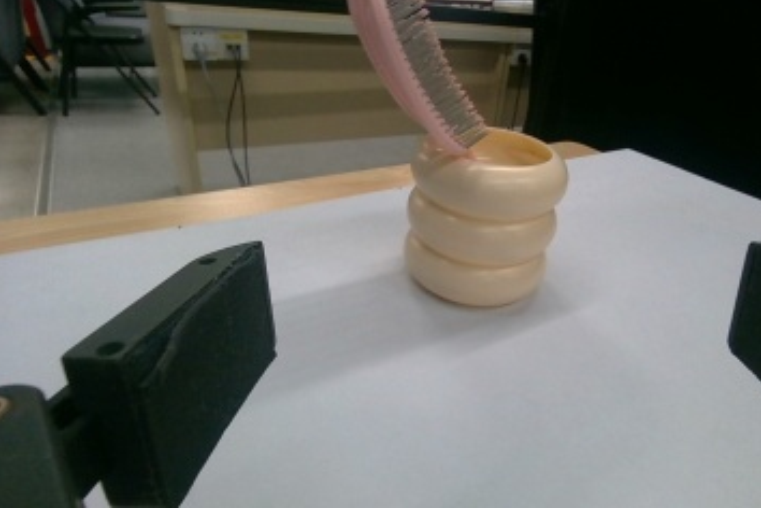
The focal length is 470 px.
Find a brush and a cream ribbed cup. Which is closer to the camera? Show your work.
Brush: pixel (390, 13), depth ≈ 21.7 cm
Cream ribbed cup: pixel (484, 199), depth ≈ 27.3 cm
Depths: 21.7 < 27.3
Closer: brush
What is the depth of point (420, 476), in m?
0.207
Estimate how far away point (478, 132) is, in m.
0.270
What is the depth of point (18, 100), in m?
2.712
